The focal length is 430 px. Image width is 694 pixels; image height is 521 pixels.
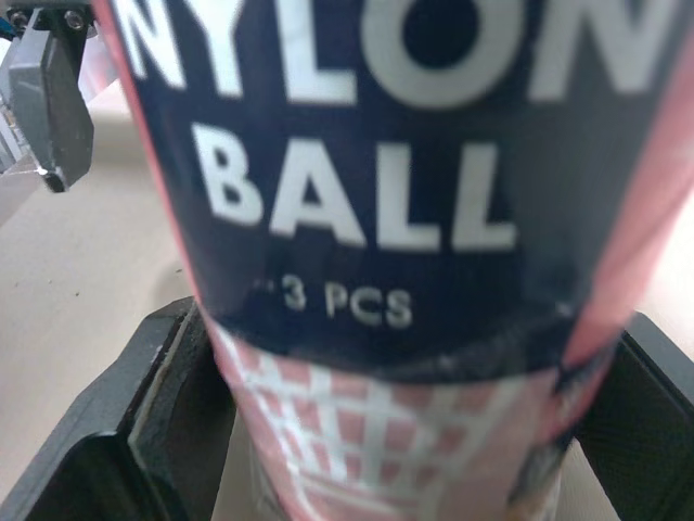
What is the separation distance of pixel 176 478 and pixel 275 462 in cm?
1.4

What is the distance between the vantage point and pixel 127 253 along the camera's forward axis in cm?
14.3

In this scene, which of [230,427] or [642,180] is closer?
[642,180]

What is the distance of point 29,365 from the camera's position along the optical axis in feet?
0.35

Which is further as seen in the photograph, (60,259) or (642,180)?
(60,259)

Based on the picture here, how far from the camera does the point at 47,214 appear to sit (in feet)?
0.54

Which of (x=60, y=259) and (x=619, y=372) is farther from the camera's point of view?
(x=60, y=259)

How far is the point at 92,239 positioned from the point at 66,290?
0.03m

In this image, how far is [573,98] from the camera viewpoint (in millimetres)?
35

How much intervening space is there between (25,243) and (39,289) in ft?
0.10

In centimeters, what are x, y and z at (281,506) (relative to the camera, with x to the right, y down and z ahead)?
(-1.1, 4.2, 7.1)

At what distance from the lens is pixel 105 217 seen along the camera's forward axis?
0.529 ft

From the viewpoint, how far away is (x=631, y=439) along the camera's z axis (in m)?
0.06

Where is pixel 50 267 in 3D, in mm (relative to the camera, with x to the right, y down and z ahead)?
(-98, 2, 138)

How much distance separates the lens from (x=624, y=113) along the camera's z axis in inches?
1.47

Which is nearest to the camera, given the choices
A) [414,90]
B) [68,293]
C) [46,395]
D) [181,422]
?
[414,90]

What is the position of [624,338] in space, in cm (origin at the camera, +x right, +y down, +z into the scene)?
(4.4, 1.2, 6.6)

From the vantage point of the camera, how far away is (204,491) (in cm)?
6.5

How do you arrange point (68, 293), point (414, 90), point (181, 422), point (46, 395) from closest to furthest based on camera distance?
point (414, 90) < point (181, 422) < point (46, 395) < point (68, 293)

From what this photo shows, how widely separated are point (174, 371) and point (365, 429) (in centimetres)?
2.9

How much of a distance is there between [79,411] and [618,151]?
0.07 meters

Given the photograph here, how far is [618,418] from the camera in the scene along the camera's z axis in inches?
2.59

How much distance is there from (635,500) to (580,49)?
66 mm
